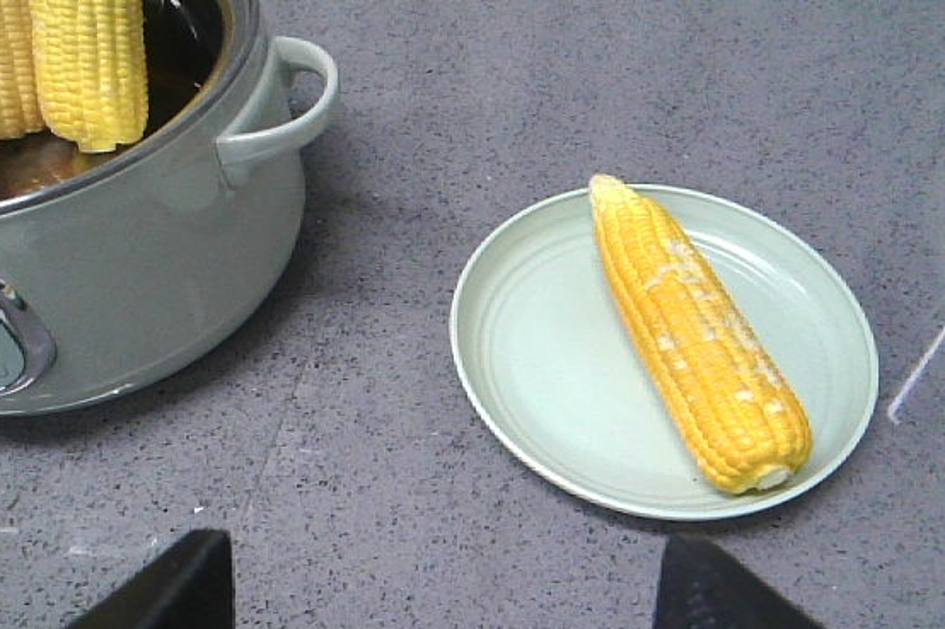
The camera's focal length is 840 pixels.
the corn at <739, 418> breadth - 4.5 centimeters
closest to lens, the corn at <739, 418> or the green plate - the corn
the pot depth (from camera) - 32.0 centimeters
line length the corn at <739, 418> to the pot at <72, 290> - 26.5 centimeters
